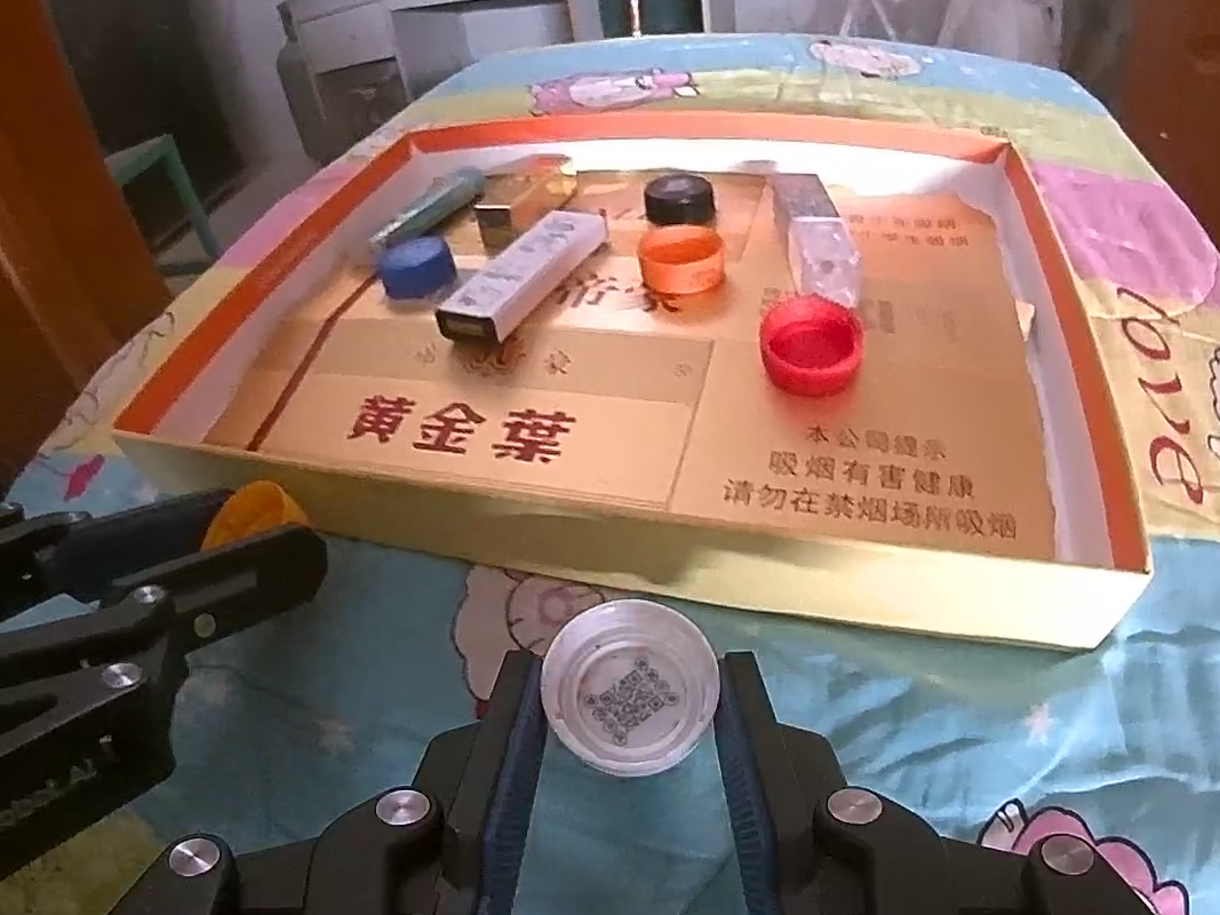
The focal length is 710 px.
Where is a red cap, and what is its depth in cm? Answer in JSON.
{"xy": [810, 337], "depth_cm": 20.7}
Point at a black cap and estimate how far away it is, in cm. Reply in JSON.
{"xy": [677, 199], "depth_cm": 27.1}
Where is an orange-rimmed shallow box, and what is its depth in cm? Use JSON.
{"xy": [626, 446], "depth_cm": 19.8}
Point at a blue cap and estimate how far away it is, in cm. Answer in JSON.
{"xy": [416, 265], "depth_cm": 25.0}
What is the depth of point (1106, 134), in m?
0.35
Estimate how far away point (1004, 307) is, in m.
0.22
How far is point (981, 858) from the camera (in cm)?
7.0
